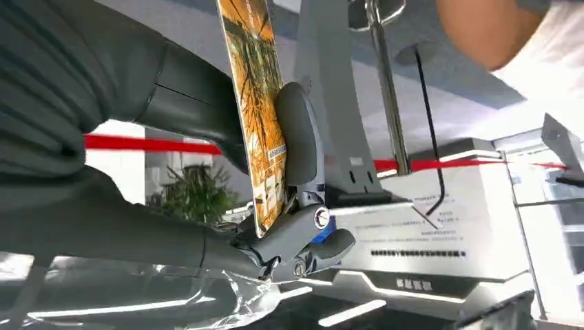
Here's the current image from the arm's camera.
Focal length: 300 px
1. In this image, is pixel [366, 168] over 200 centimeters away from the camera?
no
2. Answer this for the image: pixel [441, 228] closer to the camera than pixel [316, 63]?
no
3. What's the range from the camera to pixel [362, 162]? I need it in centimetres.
111.9 centimeters
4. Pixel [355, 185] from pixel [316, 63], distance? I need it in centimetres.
52.0 centimeters
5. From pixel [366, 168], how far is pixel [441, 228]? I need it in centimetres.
429.6 centimeters
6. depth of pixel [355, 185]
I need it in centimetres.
104.1 centimeters
